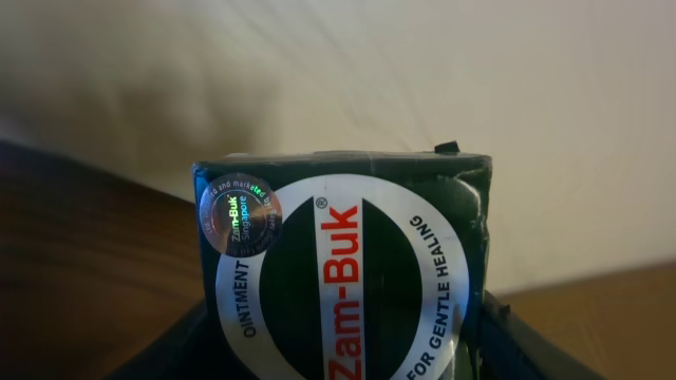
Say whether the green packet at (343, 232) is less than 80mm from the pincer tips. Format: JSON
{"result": true}

